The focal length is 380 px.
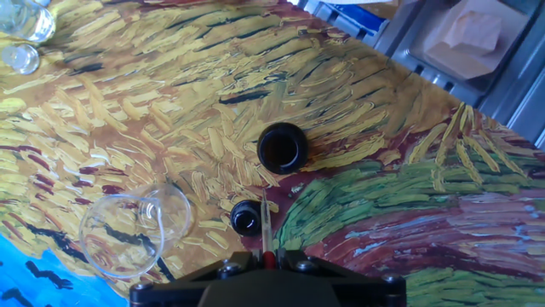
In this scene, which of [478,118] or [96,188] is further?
[96,188]

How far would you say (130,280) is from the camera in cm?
49.1

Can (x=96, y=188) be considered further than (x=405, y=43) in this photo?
Yes

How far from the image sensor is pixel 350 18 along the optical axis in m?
0.447

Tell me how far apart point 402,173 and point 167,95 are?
0.301 metres

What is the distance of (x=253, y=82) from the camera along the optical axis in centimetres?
46.8

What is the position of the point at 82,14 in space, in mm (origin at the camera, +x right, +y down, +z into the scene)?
(-239, -168, 478)

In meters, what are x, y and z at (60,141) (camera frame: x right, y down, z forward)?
(-0.271, -0.010, 0.489)

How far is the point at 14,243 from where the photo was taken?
1.637ft

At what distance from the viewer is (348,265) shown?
47.0 cm

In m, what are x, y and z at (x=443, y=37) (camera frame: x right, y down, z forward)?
(0.170, -0.114, 0.391)

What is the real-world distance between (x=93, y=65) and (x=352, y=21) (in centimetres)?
32.0

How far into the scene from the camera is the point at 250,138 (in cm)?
47.2

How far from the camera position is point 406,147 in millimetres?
459

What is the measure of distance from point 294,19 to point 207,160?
201 millimetres

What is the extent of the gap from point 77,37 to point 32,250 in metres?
0.277

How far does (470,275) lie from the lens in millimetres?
460

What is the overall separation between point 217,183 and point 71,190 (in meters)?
0.188

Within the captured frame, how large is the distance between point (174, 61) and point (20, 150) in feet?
0.756

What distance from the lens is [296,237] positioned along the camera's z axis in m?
0.473

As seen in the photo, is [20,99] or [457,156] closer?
[457,156]
